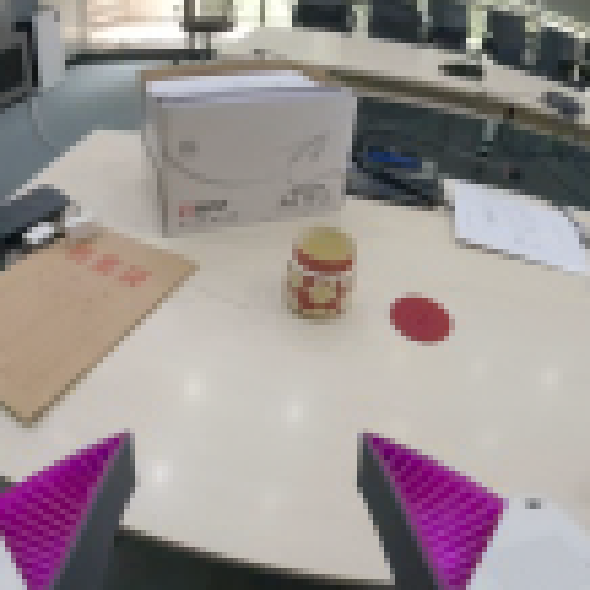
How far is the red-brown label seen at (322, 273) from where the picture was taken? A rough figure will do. It's 0.6 m away.
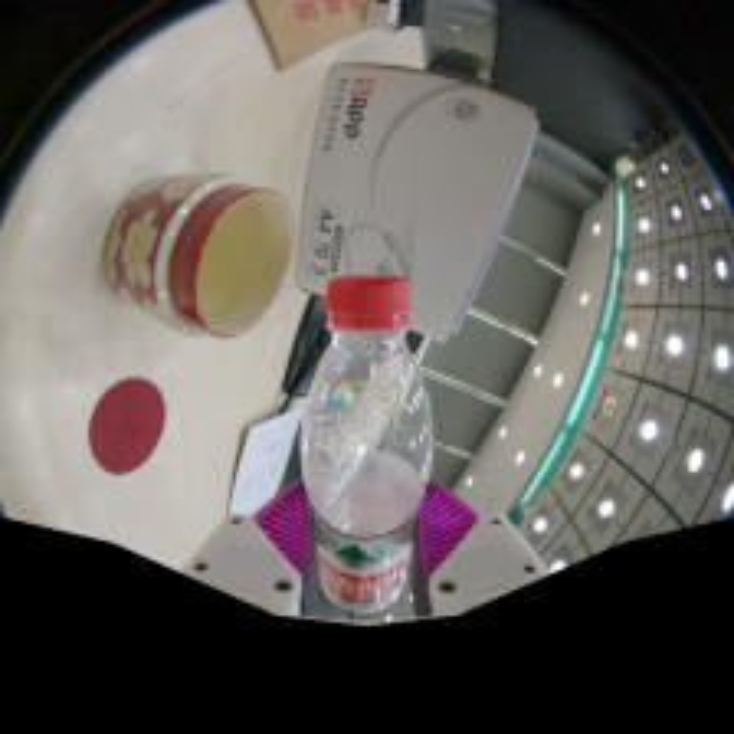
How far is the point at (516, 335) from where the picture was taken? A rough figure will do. It's 4.6 m away.
